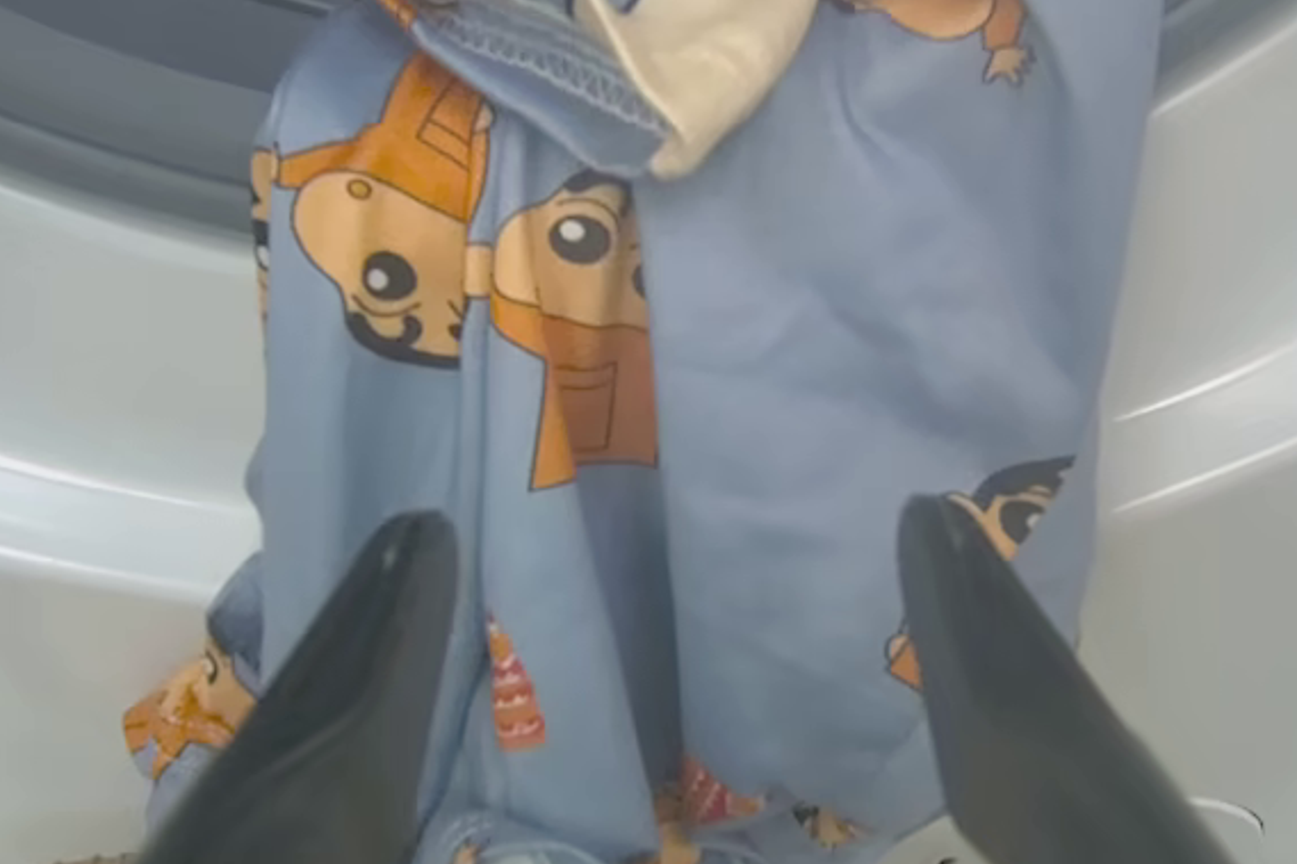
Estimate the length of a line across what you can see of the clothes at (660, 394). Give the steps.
Physical size ≈ 13.9 cm
Opposite edges: (263, 305), (1096, 493)
Size in pixels = √((1096 − 263)² + (493 − 305)²) = 854 px
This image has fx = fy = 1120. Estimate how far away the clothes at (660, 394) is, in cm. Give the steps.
Distance from the camera = focal length × physical size ÷ size in pixels = 1120 × 13.9 ÷ 854 = 18.2 cm
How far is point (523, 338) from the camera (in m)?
0.17
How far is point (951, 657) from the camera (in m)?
0.09
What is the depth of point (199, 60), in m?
0.18
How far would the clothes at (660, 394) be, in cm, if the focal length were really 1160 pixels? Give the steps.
Distance from the camera = focal length × physical size ÷ size in pixels = 1160 × 13.9 ÷ 854 = 18.9 cm
